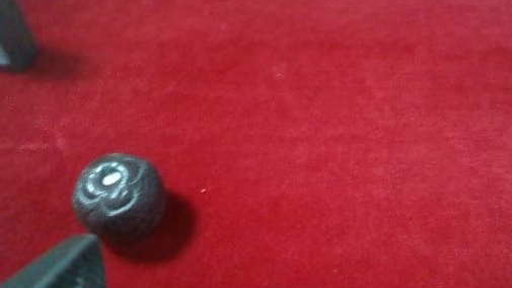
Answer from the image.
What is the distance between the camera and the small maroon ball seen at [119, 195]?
398 mm

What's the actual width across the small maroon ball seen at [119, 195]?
57 mm

